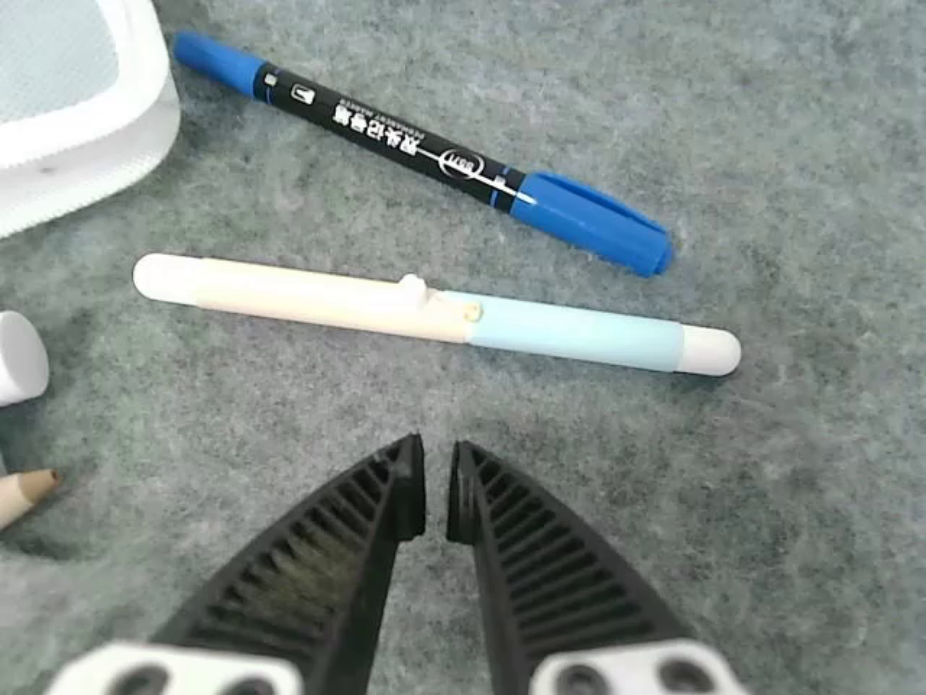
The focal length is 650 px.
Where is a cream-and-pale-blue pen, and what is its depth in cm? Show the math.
Location: (434, 312)
Edge pixels: (135, 268), (740, 351)
Size in pixels = sqrt((740 - 135)^2 + (351 - 268)^2) = 611 px
Physical size ≈ 14.4 cm
Depth = focal length * physical size / size in pixels = 650 * 14.4 / 611 = 15.3 cm
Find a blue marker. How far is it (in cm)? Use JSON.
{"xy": [420, 152], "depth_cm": 16.8}
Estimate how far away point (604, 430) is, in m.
0.154
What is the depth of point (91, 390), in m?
0.152
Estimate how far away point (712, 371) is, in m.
0.155
